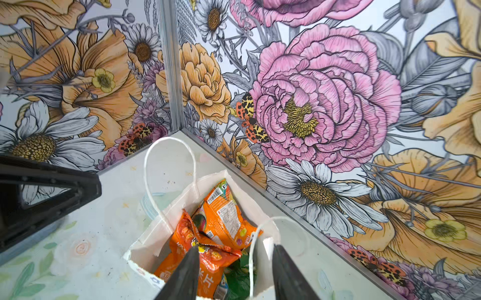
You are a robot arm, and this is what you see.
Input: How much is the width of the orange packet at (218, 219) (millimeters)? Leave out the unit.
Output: 86
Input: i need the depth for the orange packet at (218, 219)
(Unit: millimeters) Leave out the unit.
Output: 316
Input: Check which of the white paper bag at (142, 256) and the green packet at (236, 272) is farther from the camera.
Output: green packet
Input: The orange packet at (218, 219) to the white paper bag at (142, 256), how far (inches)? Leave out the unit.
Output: 5
